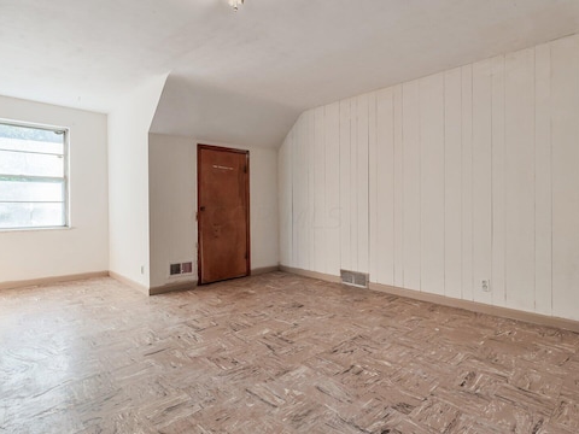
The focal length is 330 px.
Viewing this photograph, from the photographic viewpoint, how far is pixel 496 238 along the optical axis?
3.44 m

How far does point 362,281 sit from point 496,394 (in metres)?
2.43

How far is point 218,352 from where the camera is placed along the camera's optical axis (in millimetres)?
2498

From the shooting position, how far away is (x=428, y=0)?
2.37 m

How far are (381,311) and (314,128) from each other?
279 centimetres

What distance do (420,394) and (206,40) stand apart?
120 inches

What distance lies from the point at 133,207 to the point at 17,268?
176 centimetres

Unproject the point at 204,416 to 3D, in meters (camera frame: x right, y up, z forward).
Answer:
(-0.45, -1.06, 1.73)

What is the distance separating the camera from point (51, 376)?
2081 millimetres

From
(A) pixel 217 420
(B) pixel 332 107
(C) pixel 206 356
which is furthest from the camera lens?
(B) pixel 332 107

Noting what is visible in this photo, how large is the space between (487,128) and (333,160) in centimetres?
188

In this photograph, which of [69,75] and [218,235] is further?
[218,235]

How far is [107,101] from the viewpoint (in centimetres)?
447

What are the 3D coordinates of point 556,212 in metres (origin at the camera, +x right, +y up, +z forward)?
(2.34, 0.04, 3.12)

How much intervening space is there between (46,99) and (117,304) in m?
2.97

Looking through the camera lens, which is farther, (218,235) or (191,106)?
(218,235)

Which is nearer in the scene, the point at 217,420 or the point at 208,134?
the point at 217,420

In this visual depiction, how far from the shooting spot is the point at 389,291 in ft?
13.8

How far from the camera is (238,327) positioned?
3020mm

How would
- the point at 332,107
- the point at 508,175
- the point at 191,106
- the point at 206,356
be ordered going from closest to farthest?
the point at 206,356 → the point at 508,175 → the point at 191,106 → the point at 332,107

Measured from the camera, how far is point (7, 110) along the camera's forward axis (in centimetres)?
414

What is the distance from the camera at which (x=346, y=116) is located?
15.0 feet

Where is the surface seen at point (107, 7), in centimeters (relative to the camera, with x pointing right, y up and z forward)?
(-129, 148, 227)
